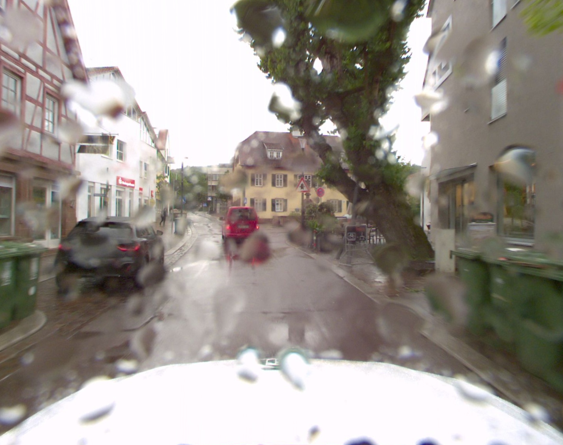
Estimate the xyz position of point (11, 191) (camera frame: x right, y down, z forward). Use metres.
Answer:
(-7.59, -0.87, 10.38)

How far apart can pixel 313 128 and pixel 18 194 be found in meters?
9.15

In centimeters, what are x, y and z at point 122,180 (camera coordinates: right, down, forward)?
(-1214, -317, 2846)

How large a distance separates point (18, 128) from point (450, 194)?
16715 mm

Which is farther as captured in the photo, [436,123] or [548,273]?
[436,123]

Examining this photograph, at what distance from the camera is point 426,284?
26.0 ft

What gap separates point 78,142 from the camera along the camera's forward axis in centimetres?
1356

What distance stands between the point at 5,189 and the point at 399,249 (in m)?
11.5

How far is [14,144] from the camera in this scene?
10.3 m

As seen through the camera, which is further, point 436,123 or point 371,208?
point 436,123

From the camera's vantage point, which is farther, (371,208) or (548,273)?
(371,208)

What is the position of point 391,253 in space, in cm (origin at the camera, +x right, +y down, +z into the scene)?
(327, 91, 1151)

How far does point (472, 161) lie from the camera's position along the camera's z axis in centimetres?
1382

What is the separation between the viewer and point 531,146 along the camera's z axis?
10098 mm

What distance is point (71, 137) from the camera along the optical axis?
43.7ft

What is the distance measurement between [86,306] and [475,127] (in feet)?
43.7

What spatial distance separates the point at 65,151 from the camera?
42.4ft

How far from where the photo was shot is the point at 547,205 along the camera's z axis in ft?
30.9

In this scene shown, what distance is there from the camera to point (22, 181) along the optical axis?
35.0ft

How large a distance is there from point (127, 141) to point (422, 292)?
27.6m

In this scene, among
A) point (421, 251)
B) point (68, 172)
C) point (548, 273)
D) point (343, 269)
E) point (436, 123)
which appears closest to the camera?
point (548, 273)

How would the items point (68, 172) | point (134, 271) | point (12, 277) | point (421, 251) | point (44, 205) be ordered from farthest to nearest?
1. point (68, 172)
2. point (44, 205)
3. point (421, 251)
4. point (134, 271)
5. point (12, 277)

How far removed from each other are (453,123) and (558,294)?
14136mm
